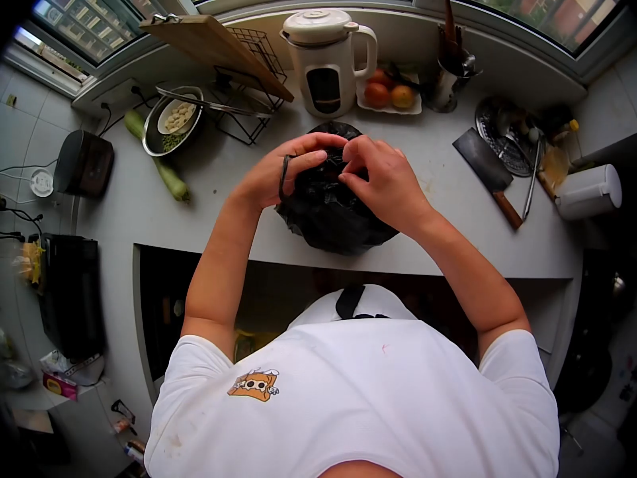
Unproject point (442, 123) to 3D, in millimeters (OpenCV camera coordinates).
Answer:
(352, -333, 579)

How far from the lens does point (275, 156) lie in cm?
29.2

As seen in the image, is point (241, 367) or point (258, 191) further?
point (258, 191)

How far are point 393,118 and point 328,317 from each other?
54.7 centimetres

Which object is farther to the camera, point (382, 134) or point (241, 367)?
point (382, 134)

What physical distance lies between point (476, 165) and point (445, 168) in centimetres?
10.2

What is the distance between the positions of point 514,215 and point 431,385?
572 millimetres

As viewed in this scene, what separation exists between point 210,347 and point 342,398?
0.568 feet

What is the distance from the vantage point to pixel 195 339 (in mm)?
269

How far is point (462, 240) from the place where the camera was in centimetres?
26.3

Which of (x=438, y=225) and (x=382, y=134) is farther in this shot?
(x=382, y=134)

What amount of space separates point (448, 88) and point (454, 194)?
0.946ft

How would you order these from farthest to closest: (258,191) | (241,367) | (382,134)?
(382,134) > (258,191) > (241,367)

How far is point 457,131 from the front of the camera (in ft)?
1.849

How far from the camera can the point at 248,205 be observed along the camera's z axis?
1.036 feet

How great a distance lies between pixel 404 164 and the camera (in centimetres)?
27.5

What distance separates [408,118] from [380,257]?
39.7cm

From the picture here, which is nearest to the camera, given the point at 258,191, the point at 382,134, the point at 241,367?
the point at 241,367

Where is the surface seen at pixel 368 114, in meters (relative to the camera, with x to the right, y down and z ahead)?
(0.133, -0.344, 0.603)

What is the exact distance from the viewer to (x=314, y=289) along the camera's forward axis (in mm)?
1324

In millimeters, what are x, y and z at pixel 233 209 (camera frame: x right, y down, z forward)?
(-113, -39, 311)

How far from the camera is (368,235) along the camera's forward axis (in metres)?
0.323

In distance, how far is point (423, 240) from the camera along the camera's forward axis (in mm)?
264
